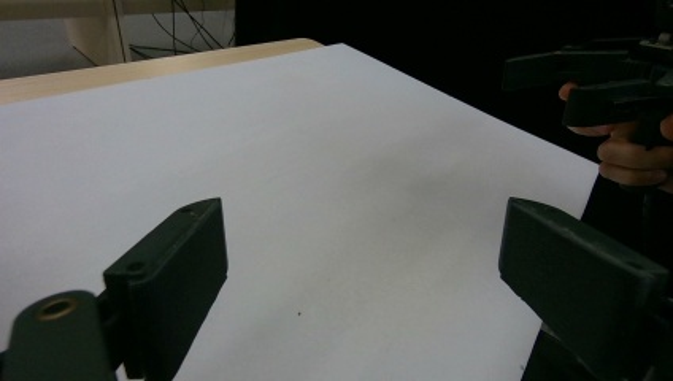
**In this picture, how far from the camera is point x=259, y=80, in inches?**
19.9 inches

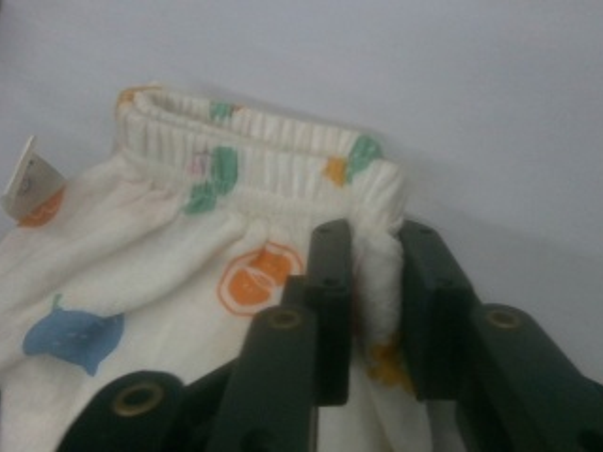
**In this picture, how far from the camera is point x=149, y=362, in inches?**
4.2 inches

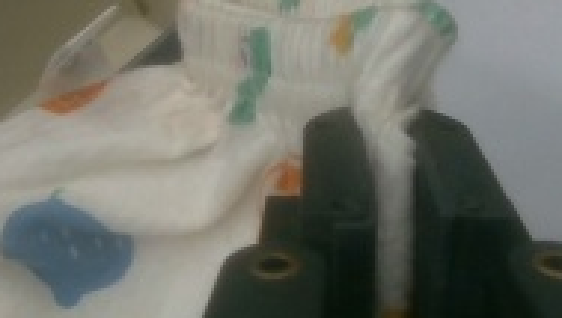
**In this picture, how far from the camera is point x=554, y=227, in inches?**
10.1 inches

